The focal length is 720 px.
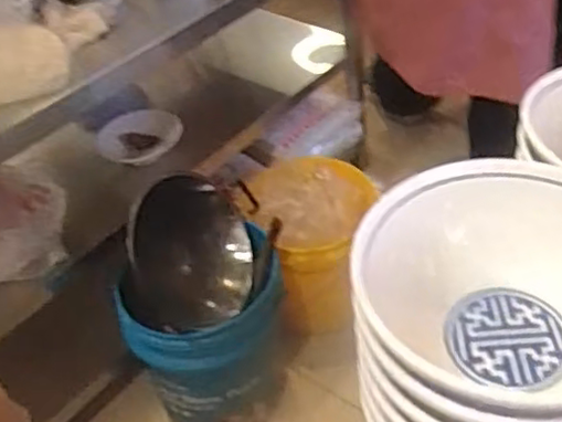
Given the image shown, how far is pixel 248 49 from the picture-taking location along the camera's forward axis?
171.1cm

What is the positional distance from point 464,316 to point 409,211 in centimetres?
8.2

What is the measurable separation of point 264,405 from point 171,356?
28.0cm

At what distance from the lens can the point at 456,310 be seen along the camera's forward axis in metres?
0.512

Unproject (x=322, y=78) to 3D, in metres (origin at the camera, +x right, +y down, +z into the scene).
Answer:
(0.106, -0.325, 1.734)

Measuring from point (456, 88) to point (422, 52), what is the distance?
0.141 m

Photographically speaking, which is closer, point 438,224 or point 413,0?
point 438,224

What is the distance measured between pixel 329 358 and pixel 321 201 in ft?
1.205

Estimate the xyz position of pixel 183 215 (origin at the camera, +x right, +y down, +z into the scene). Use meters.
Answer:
(-0.169, 0.004, 1.329)

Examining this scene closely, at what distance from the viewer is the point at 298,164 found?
1.742 meters

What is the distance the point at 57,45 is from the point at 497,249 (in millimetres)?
884

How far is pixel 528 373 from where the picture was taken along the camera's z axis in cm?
47.9

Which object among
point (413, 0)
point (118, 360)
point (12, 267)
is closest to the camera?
point (12, 267)

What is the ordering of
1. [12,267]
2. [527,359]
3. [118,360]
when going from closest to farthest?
[527,359], [12,267], [118,360]

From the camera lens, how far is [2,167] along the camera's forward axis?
4.056 feet

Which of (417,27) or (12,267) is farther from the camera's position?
(417,27)

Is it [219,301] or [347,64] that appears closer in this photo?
[219,301]

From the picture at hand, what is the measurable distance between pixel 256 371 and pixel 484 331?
97.4 centimetres

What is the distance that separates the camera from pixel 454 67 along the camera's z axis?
1.905m

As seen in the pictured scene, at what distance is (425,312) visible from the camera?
0.508 m

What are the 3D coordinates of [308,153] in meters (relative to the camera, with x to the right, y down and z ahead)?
(0.075, -0.151, 1.841)

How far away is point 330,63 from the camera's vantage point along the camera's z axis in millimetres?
1771

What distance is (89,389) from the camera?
1.583 meters
